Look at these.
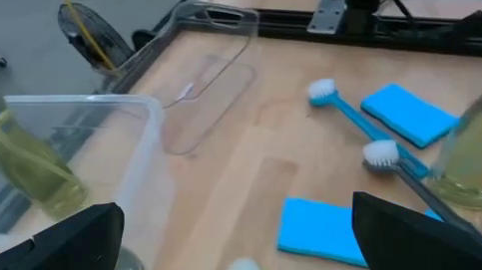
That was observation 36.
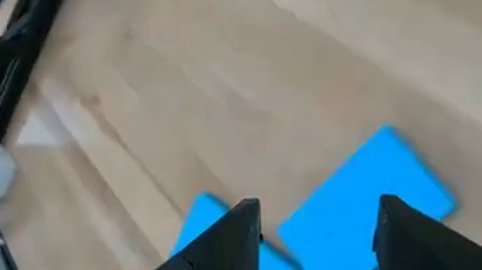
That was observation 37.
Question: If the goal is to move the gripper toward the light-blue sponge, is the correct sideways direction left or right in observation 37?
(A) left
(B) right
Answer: B

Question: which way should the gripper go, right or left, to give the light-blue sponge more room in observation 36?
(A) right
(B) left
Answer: B

